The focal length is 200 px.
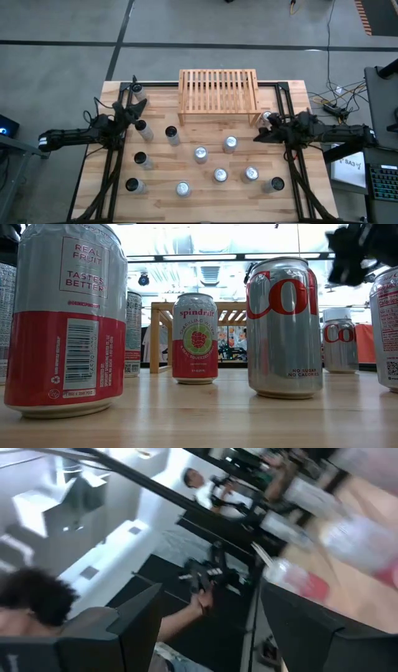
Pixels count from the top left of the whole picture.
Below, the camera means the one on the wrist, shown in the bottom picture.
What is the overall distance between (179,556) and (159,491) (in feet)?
7.154

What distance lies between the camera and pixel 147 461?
105.51 inches

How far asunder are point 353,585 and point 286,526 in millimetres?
253

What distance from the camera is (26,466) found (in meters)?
2.017

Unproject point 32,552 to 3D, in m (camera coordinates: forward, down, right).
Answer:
(2.397, -0.074, -1.982)

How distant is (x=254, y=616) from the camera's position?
118.62 inches

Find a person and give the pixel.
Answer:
(205, 490)

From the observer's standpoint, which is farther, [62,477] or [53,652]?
[62,477]

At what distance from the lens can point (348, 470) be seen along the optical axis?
339 millimetres

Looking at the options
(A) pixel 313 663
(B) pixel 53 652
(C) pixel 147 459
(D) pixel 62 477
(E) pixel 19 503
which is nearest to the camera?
(B) pixel 53 652

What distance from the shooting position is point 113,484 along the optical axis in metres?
2.714

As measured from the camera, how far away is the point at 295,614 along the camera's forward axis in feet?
0.251

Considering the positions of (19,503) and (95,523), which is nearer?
(19,503)

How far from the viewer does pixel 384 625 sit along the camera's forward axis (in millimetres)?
277

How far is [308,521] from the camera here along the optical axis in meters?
0.660

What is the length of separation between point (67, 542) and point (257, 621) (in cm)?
277.1

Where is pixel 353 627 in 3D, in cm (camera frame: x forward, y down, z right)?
(6.1, 2.1, 4.7)

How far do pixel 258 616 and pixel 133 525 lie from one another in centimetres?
232.0
